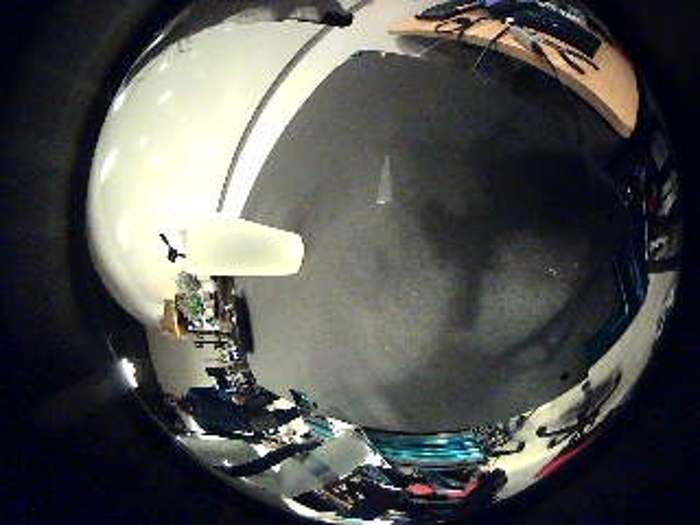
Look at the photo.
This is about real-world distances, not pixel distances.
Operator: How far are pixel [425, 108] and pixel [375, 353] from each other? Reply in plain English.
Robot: The vector from pixel [425, 108] to pixel [375, 353] has a length of 28.8 centimeters.
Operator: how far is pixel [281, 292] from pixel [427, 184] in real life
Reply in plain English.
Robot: A string stretched from pixel [427, 184] to pixel [281, 292] would measure 33.6 centimeters.
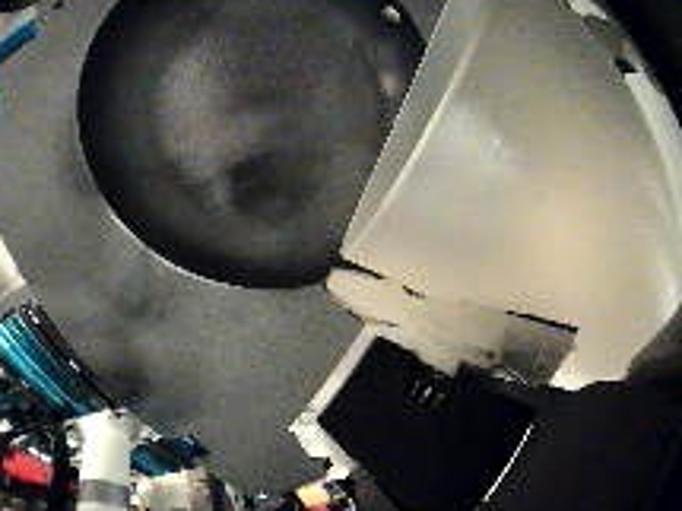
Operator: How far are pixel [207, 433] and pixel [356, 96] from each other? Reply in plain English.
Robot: The vector from pixel [207, 433] to pixel [356, 96] has a length of 42.8 centimeters.
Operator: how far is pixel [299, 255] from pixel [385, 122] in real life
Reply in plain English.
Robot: A string stretched from pixel [385, 122] to pixel [299, 255] would measure 14.5 centimeters.
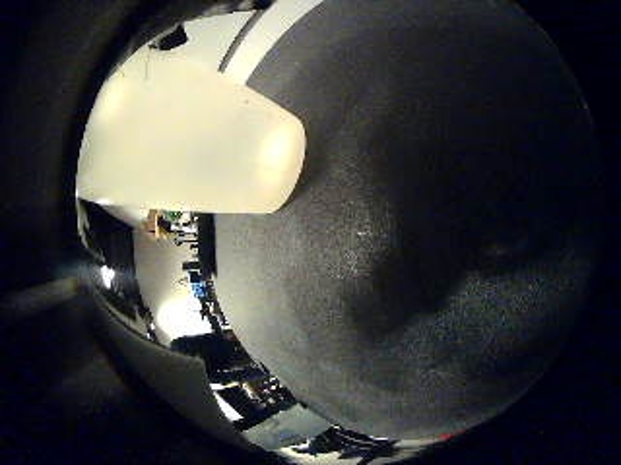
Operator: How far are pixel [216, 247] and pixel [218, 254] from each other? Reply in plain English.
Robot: The vector from pixel [216, 247] to pixel [218, 254] has a length of 2.9 centimeters.
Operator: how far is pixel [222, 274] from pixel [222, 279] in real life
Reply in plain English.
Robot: A string stretched from pixel [222, 279] to pixel [222, 274] would measure 1.5 centimeters.
